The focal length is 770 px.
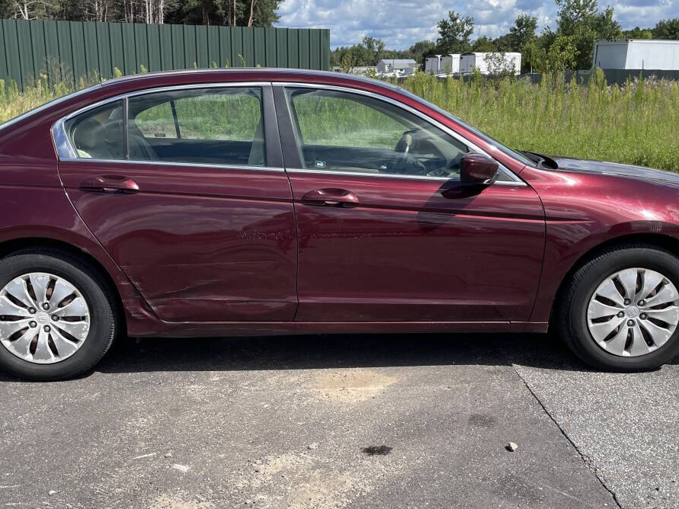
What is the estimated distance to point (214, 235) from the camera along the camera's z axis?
408cm

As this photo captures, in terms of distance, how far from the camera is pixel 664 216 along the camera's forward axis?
4269mm

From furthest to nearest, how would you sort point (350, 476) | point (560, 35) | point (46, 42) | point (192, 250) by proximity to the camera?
point (560, 35) → point (46, 42) → point (192, 250) → point (350, 476)

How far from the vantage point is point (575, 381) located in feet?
14.4

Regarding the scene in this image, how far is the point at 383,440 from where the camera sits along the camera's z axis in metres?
3.63

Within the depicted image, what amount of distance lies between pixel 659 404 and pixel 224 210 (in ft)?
8.26

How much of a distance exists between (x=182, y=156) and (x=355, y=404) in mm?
1658

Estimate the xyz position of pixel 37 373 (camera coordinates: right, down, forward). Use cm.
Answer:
(-166, 66, 422)

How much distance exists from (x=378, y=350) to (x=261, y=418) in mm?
1205

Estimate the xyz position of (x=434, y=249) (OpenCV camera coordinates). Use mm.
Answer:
(518, -28, 4184)

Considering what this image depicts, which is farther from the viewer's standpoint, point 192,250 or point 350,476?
point 192,250

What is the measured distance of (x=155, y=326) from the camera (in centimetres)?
423

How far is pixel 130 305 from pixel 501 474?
2.13 metres

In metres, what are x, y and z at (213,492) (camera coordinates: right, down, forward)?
(-0.52, 0.98, 3.17)

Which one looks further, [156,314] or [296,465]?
[156,314]

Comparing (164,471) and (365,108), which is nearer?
(164,471)

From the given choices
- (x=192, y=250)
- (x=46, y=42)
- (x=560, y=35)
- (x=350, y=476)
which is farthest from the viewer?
(x=560, y=35)

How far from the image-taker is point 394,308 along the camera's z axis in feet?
14.0

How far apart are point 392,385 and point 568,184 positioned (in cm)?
149

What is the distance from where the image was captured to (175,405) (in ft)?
13.1

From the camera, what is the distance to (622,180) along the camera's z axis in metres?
4.40

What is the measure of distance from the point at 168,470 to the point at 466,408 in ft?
5.09

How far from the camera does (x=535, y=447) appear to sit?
3.58m
